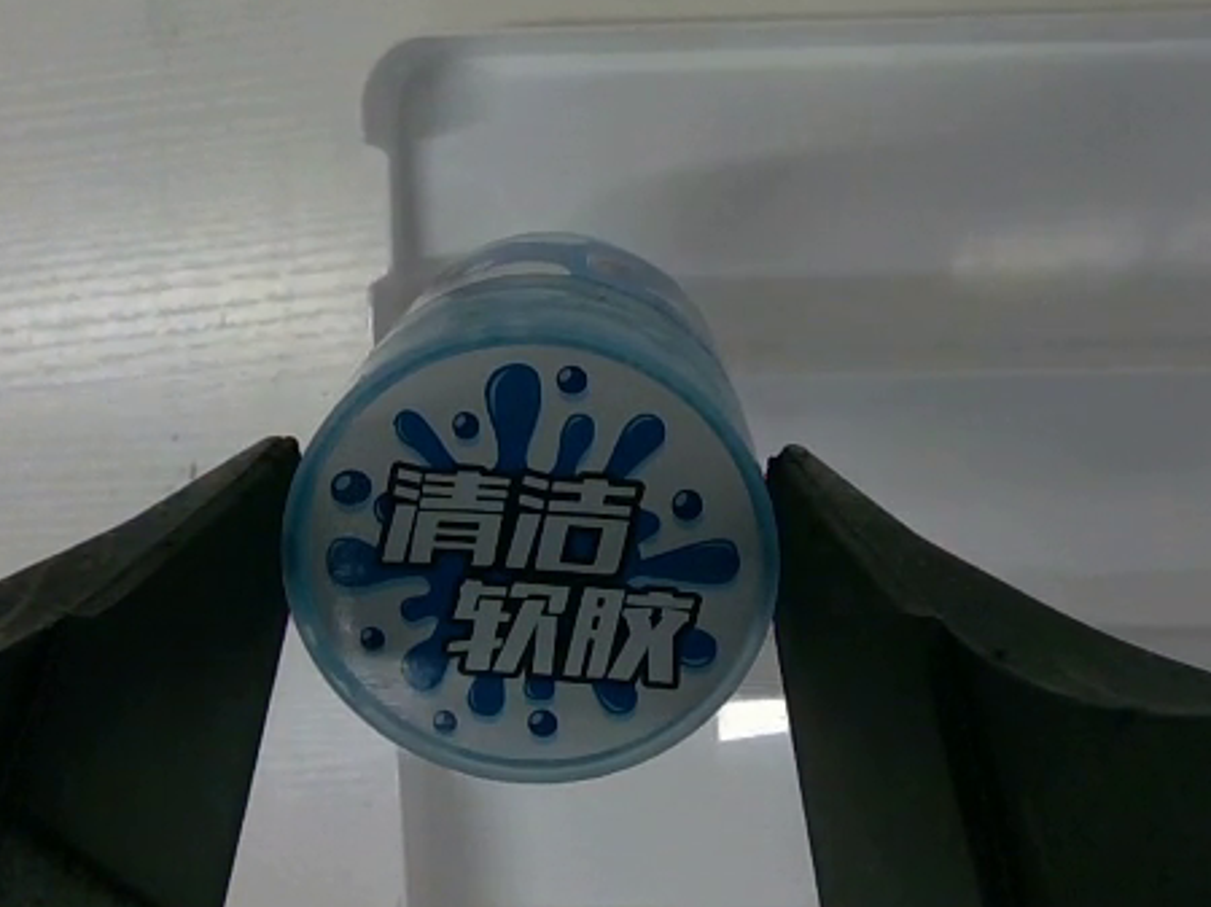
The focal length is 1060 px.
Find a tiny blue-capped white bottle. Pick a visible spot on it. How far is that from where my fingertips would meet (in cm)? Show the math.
Where the fingertips would meet: at (531, 467), depth ~ 14.9 cm
Tiny blue-capped white bottle: at (534, 528), depth ~ 12.5 cm
Forward = object depth - fingertip depth = 12.5 - 14.9 = -2.4 cm
Right of the fingertips ~ 0.1 cm
Down from the fingertips ~ 0.4 cm
Total distance = sqrt(forward**2 + right**2 + down**2) = sqrt((-2.4)**2 + 0.1**2 + 0.4**2) = 2.4 cm
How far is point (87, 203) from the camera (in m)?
0.28
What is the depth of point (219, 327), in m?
0.28
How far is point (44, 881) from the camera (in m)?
0.08
